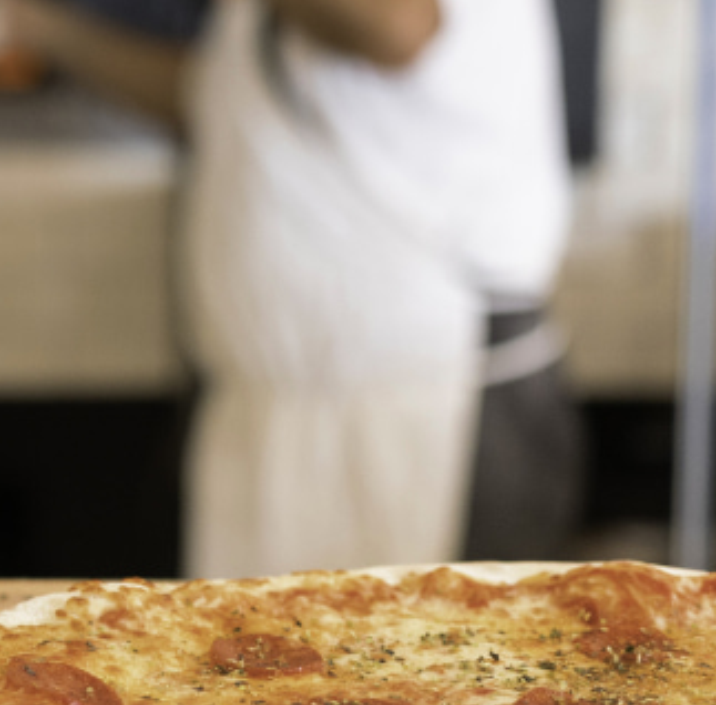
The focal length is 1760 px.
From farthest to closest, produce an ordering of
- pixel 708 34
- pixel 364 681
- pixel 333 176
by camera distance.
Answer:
pixel 708 34 > pixel 333 176 > pixel 364 681

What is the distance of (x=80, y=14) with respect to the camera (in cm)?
256

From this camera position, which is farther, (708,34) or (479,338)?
(708,34)

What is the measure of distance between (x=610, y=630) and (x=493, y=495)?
3.80 feet

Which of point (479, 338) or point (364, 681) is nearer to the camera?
point (364, 681)

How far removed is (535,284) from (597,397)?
762mm

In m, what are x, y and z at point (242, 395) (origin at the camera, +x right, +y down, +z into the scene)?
(-0.13, 0.05, 2.03)

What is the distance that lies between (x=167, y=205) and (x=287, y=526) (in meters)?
0.75

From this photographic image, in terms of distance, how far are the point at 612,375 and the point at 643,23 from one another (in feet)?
1.78

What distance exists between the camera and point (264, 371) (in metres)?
1.99

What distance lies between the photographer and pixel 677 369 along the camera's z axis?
2.73 meters

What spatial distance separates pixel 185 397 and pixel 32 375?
35cm

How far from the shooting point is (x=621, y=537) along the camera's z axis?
9.13 feet

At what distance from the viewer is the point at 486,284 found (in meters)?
1.99

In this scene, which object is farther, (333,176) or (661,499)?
(661,499)

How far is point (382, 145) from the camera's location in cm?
192

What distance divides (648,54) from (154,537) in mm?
1049

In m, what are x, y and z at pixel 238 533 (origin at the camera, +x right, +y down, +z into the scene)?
(-0.14, 0.21, 2.03)

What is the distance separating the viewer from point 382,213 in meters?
1.92

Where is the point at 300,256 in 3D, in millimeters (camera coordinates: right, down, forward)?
(-63, -106, 1938)

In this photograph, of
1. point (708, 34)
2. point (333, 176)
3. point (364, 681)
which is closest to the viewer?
point (364, 681)

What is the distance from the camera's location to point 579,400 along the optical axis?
2.79 m

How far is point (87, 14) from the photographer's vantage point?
2632 mm
